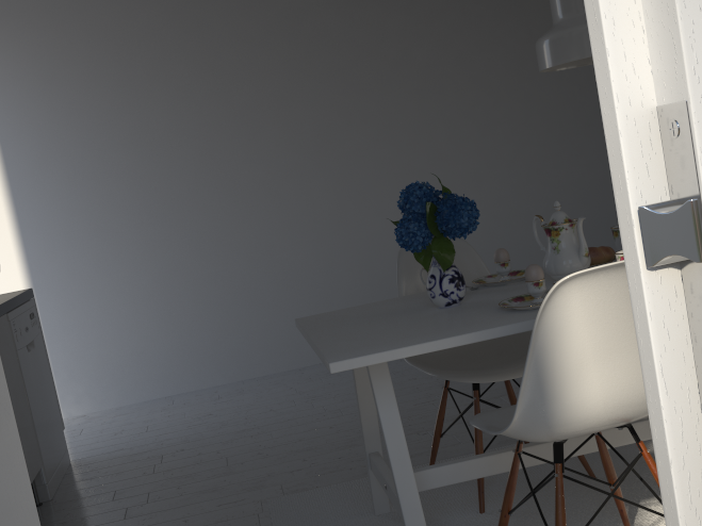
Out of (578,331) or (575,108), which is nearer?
(578,331)

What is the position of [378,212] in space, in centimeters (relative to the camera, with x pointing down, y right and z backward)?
(-30, 16, -559)

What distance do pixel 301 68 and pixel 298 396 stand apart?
1911 mm

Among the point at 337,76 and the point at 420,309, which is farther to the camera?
the point at 337,76

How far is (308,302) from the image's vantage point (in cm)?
556

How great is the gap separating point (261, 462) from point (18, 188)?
2.44 metres

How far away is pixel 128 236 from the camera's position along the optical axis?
5371mm

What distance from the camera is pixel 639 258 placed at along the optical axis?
0.37 meters

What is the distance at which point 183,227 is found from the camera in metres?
5.41

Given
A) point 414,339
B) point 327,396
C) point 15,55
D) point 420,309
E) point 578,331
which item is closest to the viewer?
point 578,331

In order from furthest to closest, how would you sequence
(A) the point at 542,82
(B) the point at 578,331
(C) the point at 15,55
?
(A) the point at 542,82
(C) the point at 15,55
(B) the point at 578,331

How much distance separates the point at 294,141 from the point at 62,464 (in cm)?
230

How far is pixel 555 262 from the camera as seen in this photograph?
2634 millimetres

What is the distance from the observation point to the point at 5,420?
84 cm

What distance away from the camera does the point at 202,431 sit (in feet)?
14.7

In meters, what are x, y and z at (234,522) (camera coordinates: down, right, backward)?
(0.88, -0.39, -3.15)

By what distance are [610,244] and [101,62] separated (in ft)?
10.5

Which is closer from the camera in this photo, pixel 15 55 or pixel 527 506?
pixel 527 506

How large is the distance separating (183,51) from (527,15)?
2018 millimetres

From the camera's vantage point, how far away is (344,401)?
455 centimetres

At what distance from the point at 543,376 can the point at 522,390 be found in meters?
0.05

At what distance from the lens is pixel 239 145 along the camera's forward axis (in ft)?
17.8

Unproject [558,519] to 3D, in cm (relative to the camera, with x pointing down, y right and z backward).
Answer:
(57, 46, -211)
